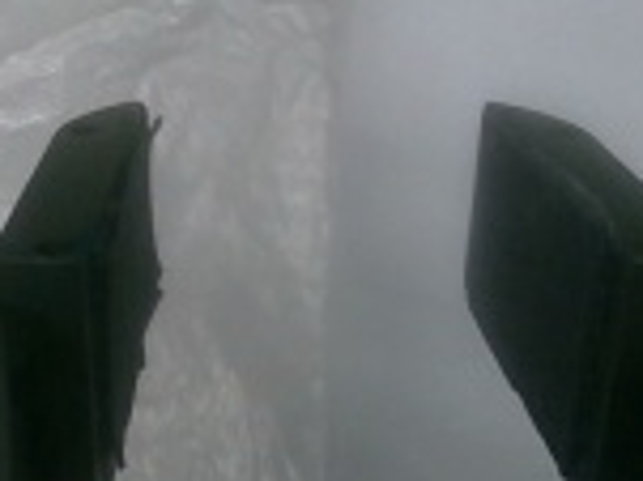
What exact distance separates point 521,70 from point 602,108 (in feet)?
0.051

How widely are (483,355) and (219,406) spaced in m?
0.041

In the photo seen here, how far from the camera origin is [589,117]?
0.542ft

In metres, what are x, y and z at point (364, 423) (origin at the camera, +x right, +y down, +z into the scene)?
(0.006, 0.027, 0.140)

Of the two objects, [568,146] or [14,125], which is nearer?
[568,146]

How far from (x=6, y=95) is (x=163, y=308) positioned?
1.89 inches

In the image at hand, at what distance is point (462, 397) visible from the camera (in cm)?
14.3

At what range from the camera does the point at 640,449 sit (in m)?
0.080

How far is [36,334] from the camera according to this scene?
0.244 ft

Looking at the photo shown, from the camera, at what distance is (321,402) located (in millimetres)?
141

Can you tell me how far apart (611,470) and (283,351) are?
7.0 cm

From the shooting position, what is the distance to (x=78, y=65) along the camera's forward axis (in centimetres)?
15.9

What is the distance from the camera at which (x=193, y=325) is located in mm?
143

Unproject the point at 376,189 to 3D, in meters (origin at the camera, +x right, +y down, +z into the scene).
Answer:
(0.009, -0.009, 0.156)

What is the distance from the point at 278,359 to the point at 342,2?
0.070 m

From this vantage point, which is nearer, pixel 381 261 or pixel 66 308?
pixel 66 308

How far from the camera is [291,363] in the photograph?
14.3 cm

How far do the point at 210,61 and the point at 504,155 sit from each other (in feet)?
0.268

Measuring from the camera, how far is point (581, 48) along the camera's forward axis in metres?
0.172

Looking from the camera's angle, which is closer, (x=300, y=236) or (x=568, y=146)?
(x=568, y=146)

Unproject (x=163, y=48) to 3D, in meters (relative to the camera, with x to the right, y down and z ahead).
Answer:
(-0.028, -0.034, 0.162)
